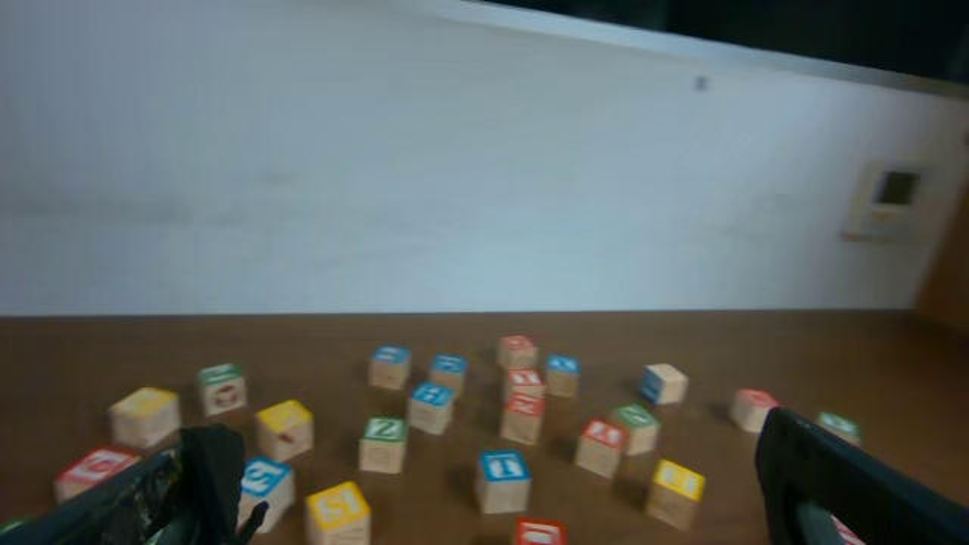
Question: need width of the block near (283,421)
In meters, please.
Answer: 0.044 m

